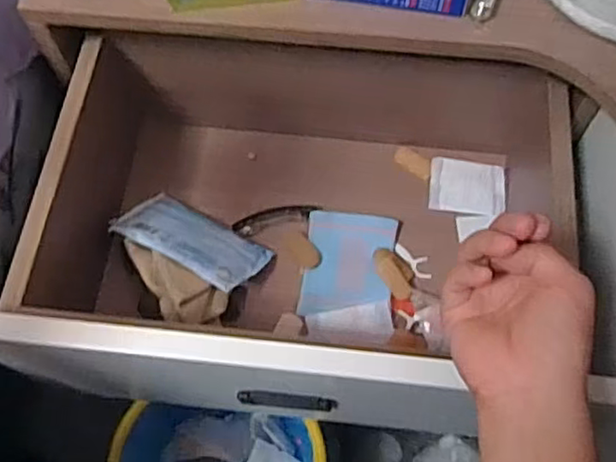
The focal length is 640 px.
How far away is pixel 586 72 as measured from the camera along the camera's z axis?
0.509m

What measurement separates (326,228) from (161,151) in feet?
0.678

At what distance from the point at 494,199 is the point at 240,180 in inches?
10.82

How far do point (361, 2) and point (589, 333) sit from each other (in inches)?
13.47

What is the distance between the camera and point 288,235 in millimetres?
668

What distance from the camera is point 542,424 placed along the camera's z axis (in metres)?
0.307

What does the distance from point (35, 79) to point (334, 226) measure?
33.0 centimetres

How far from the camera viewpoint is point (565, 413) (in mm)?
306

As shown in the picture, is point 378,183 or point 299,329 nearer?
point 299,329

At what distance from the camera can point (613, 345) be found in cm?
49.0

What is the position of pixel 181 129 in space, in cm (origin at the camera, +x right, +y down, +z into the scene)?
(-14.3, -11.5, 73.0)

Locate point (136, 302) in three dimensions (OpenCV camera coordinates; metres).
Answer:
(-0.173, 0.072, 0.646)

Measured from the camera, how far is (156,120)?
2.393ft

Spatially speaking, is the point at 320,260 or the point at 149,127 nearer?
the point at 320,260

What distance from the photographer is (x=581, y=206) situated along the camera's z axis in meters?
0.580

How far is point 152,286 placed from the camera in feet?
1.989

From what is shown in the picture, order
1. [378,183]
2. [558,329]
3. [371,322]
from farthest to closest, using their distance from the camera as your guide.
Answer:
1. [378,183]
2. [371,322]
3. [558,329]

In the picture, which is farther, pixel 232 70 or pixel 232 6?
pixel 232 70

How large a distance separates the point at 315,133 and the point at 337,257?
5.98 inches

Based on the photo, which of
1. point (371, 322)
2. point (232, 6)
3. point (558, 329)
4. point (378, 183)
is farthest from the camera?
point (378, 183)

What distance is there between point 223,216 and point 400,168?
0.201 m

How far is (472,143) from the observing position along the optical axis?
693 millimetres

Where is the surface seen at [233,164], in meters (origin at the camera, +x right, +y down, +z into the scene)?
(-0.082, -0.073, 0.708)
